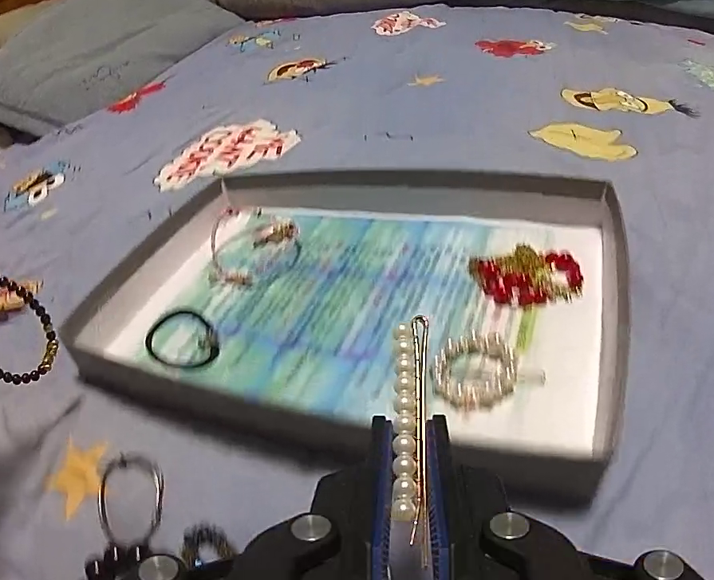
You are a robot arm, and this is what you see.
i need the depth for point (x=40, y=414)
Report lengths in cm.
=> approximately 25.6 centimeters
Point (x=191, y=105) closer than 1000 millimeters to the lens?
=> yes
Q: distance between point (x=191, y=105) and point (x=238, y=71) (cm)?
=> approximately 15.3 centimeters
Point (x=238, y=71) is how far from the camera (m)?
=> approximately 0.791 meters
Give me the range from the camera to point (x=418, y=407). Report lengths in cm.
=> approximately 12.5 centimeters
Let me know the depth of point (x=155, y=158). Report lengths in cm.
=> approximately 54.2 centimeters
